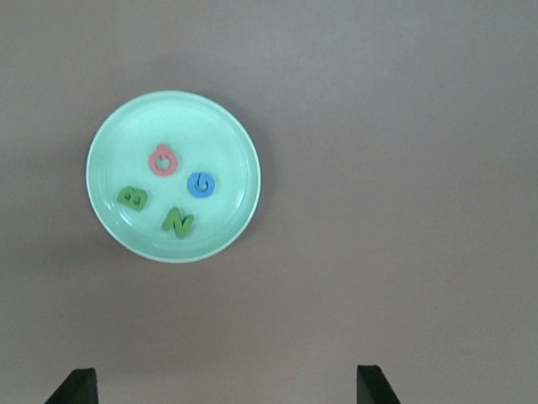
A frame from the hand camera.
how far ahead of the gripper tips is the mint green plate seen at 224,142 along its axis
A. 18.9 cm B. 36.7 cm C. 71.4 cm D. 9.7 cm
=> B. 36.7 cm
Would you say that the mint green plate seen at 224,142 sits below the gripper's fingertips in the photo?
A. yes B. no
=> B. no
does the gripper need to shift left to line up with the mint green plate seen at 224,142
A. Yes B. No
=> A. Yes
